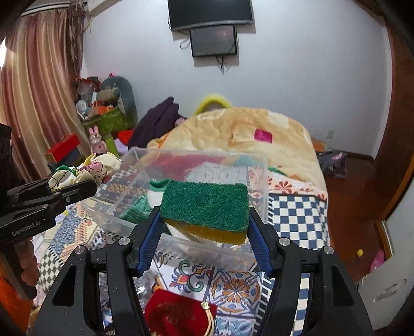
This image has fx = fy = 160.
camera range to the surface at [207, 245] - 138 millimeters
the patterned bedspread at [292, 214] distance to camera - 224 millimeters
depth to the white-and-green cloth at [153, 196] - 220 millimeters
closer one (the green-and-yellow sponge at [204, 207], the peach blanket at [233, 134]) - The green-and-yellow sponge
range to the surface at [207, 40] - 1025 millimeters
